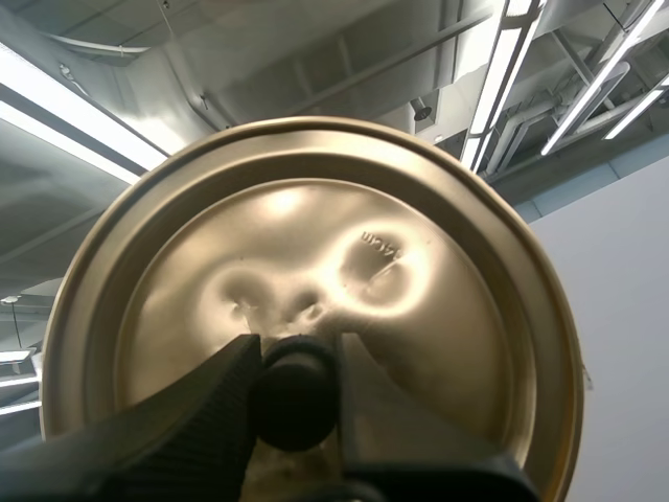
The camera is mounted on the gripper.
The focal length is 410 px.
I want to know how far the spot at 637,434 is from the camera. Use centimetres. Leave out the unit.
36.7
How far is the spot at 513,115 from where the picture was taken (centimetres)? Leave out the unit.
368.6
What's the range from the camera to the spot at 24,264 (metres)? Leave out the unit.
2.526
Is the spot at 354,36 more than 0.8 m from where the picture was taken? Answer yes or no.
Yes
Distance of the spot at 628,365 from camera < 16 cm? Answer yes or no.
No
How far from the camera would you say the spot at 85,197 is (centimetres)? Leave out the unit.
206.6
